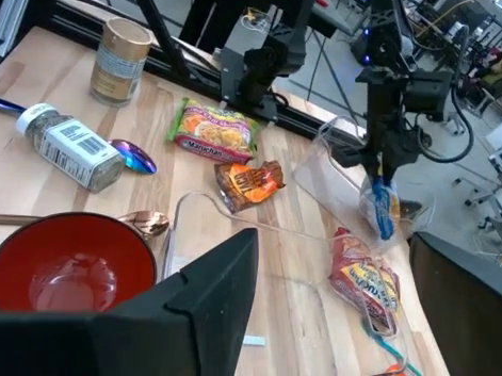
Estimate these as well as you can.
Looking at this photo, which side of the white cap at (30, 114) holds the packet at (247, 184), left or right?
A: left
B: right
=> B: right
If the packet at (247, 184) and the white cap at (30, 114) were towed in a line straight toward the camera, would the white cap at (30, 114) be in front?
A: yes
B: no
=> A: yes
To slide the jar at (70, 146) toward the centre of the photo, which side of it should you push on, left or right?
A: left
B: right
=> A: left
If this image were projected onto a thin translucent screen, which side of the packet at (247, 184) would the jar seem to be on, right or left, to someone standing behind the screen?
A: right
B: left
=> A: right
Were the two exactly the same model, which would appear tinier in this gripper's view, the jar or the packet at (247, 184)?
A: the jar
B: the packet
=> B: the packet
